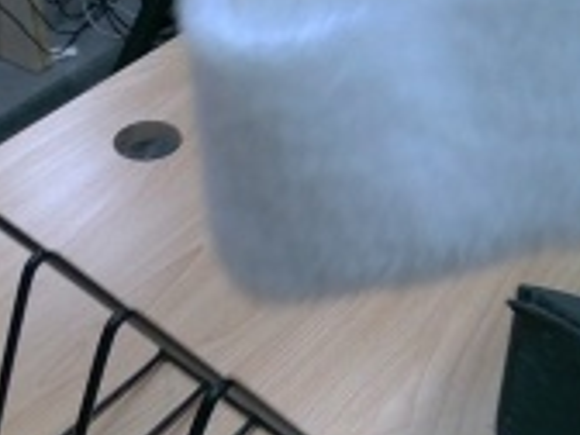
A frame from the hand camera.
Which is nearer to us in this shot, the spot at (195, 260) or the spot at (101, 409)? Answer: The spot at (101, 409).
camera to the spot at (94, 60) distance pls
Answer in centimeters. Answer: 174.1 centimetres.
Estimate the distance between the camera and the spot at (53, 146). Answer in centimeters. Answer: 52.4 centimetres.
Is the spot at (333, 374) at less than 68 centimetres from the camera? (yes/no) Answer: Yes.
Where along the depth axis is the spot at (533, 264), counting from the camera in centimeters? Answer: 45.8 centimetres.
